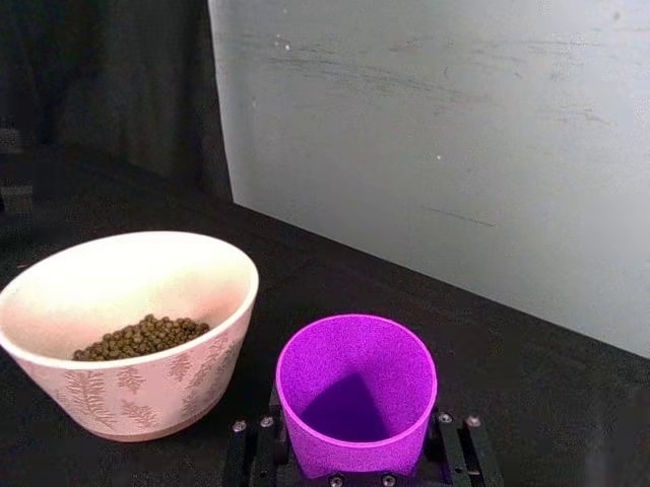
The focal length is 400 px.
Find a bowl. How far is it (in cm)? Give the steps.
Pixel: (95, 288)
Edge pixels: (129, 233), (129, 440)
Size in the image = 440 - 233 = 207 px
Actual size ~ 13.1 cm
Distance = focal length * actual size / size in the image = 400 * 13.1 / 207 = 25.3 cm
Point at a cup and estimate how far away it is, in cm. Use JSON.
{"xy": [358, 383], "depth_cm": 16.2}
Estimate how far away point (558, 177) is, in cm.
56.8
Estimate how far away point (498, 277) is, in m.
0.670
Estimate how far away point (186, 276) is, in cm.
28.6
